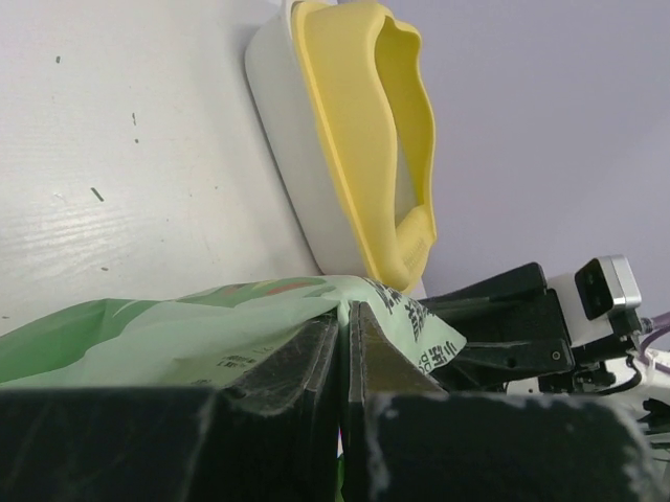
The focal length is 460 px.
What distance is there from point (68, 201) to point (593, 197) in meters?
0.815

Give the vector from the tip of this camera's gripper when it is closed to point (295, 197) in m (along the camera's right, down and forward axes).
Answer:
(-0.049, -0.080, 0.375)

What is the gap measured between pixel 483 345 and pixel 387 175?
20.8 cm

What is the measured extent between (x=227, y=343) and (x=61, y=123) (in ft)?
0.807

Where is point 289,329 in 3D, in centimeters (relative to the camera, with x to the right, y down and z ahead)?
(-1.4, 2.4, 13.9)

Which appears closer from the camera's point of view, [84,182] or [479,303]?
[84,182]

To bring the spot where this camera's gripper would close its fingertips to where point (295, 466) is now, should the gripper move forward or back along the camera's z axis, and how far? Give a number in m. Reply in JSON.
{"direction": "back", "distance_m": 0.091}

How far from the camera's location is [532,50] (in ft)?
2.574

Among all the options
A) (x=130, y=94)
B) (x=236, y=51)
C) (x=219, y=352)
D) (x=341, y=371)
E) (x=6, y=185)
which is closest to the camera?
(x=341, y=371)

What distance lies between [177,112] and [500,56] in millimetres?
638

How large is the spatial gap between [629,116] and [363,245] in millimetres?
586

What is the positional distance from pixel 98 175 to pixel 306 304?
24.8 centimetres

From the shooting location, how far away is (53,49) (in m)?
0.316

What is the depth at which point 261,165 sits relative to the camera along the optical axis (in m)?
0.501

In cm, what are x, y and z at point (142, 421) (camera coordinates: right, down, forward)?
(-1.4, 1.2, 3.3)

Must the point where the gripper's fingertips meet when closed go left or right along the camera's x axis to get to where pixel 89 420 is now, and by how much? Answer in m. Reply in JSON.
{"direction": "left", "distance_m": 0.023}

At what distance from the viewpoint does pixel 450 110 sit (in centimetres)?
86.4

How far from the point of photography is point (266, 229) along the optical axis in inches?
19.04

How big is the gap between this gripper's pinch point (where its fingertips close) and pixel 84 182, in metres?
0.245

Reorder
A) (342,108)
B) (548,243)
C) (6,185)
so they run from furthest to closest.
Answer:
(548,243) → (342,108) → (6,185)

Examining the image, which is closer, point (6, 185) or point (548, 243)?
point (6, 185)

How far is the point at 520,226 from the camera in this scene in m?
0.861

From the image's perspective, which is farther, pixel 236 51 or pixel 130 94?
pixel 236 51

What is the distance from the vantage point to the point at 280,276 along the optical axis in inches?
19.08

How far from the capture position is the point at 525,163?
0.832m

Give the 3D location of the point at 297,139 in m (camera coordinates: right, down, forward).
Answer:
(-0.039, -0.119, 0.491)

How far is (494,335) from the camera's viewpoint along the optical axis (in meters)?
0.372
